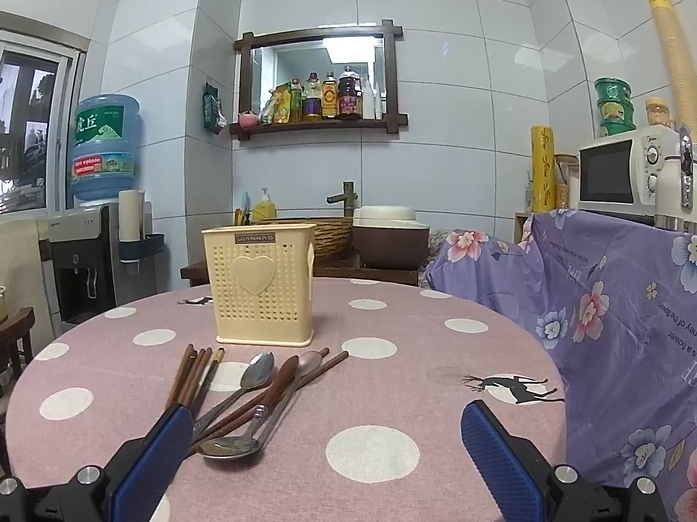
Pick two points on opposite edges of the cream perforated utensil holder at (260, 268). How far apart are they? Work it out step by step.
Real size ~ 13.5 cm
Opposite edges: (210, 285), (312, 285)
Size in pixels = 312 - 210 = 102 px
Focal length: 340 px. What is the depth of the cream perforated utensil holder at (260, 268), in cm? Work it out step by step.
Depth = focal length * real size / size in pixels = 340 * 13.5 / 102 = 45.0 cm
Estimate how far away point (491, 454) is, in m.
0.084
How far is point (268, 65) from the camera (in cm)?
125.5
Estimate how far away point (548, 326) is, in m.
0.869
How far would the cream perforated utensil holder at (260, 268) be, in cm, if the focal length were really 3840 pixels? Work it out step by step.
Depth = focal length * real size / size in pixels = 3840 * 13.5 / 102 = 508.2 cm
